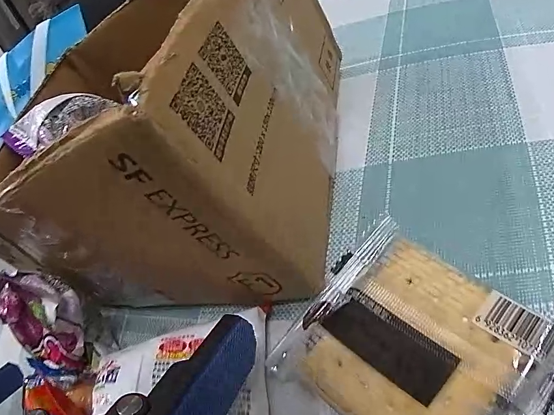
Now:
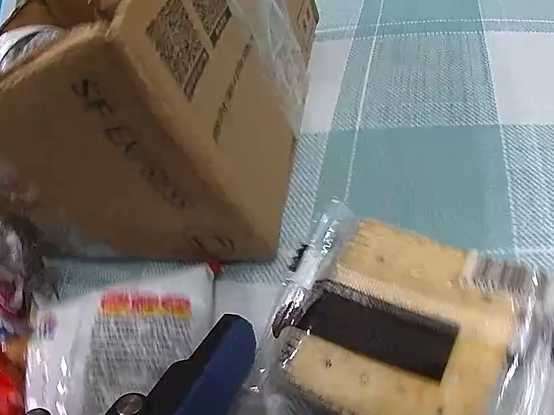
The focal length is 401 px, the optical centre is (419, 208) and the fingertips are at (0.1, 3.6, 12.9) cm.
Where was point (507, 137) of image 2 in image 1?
[535, 154]
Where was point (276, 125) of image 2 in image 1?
[311, 168]
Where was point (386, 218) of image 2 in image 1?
[422, 243]
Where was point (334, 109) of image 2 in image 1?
[366, 144]
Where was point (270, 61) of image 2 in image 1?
[296, 108]
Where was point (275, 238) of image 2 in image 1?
[320, 275]
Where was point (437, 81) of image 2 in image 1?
[463, 104]
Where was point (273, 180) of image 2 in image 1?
[313, 220]
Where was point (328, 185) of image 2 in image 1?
[366, 219]
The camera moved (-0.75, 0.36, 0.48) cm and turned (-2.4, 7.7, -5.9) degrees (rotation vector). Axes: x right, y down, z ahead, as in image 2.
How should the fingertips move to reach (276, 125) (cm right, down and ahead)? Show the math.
In image 1: (311, 168)
Lens distortion: too large to triangulate
Estimated depth ~ 14.5 cm
Right of the camera ~ -5.5 cm
Down from the camera ~ -3.2 cm
Offset = (right, down, depth) - fingertips = (-5.5, -3.2, 14.5) - (0.1, 3.6, 12.9) = (-5.6, -6.8, 1.6) cm
Between the fingers? no
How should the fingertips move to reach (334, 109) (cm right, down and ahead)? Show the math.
In image 1: (366, 144)
Lens distortion: too large to triangulate
Estimated depth ~ 18.1 cm
Right of the camera ~ -4.0 cm
Down from the camera ~ -4.6 cm
Offset = (right, down, depth) - fingertips = (-4.0, -4.6, 18.1) - (0.1, 3.6, 12.9) = (-4.1, -8.2, 5.2) cm
Between the fingers? no
